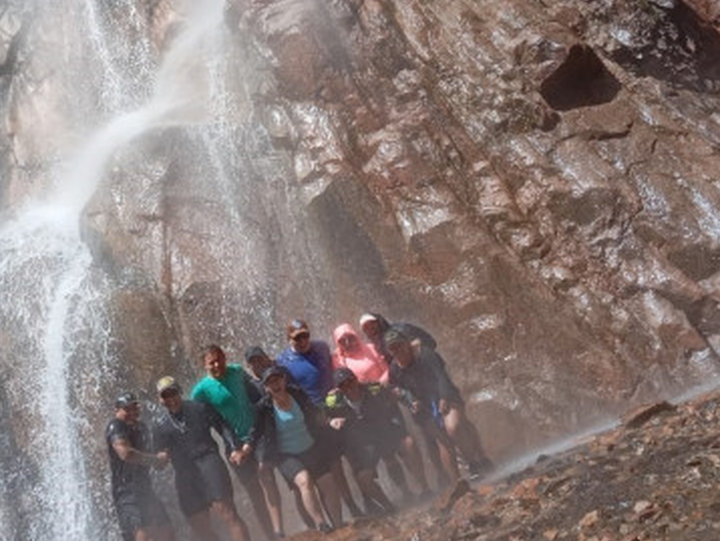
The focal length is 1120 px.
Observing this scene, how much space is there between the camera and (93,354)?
15.1 meters

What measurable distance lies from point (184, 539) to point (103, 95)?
382 inches

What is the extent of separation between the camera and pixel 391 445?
1153 centimetres

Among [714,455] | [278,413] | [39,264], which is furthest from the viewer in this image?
[39,264]

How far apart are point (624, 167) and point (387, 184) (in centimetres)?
307

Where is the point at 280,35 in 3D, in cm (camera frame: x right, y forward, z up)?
(-119, 1656, 353)

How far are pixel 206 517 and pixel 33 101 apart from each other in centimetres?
1145

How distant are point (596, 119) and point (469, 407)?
429cm

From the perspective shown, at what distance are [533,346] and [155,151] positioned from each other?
6.15 m

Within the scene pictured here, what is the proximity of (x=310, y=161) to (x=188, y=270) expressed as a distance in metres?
2.32

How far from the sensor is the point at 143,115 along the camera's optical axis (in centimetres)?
1876

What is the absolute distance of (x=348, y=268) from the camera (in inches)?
600

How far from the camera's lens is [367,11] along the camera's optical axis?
16876 mm

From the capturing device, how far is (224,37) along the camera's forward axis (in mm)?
17884

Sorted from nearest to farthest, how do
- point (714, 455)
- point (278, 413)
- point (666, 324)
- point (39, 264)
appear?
point (714, 455) < point (278, 413) < point (666, 324) < point (39, 264)

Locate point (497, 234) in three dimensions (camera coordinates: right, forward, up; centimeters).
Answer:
(177, 1494, 49)

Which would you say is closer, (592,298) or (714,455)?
(714,455)

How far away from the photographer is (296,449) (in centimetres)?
1105

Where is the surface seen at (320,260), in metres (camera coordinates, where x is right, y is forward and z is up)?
(-0.55, 15.30, 0.15)

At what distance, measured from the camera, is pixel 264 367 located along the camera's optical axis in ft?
36.6

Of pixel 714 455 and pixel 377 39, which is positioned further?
pixel 377 39

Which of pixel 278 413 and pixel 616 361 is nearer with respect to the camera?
pixel 278 413

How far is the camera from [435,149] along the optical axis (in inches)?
613
